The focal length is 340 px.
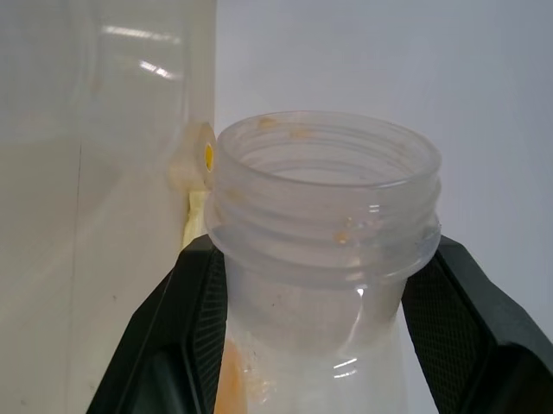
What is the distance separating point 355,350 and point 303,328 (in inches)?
0.79

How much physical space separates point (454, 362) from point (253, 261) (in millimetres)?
44

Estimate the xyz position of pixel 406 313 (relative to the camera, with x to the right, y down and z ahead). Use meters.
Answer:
(0.032, 0.025, 0.081)

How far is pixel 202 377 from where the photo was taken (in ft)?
0.213

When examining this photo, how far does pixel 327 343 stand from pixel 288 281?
30 mm

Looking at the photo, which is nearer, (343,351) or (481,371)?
(481,371)

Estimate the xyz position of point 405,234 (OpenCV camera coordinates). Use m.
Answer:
(0.030, 0.006, 0.076)

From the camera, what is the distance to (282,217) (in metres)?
0.075

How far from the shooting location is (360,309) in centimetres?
7.9

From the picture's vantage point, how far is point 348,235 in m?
0.073

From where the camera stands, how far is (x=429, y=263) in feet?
0.247

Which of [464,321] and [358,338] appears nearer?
[464,321]

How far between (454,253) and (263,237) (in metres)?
0.043

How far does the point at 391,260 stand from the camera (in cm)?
7.4

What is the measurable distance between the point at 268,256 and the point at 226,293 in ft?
0.057

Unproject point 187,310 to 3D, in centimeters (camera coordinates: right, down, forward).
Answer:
(-1.6, 1.9, 6.3)

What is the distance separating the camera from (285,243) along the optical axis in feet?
0.241

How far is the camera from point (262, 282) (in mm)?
75

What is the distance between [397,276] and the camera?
74mm

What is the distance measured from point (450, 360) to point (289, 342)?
4.1 centimetres
